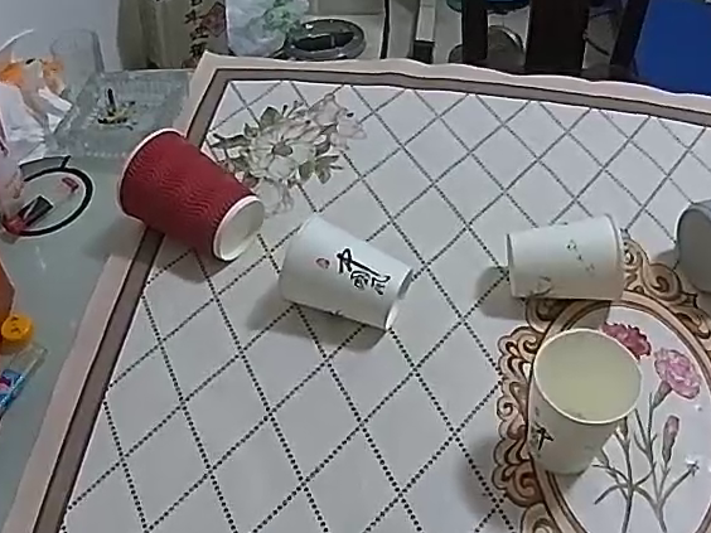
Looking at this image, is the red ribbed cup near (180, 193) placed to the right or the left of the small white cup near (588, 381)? left
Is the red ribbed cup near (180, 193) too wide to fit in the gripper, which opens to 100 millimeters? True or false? false
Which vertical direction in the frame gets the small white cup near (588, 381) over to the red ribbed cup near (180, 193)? up
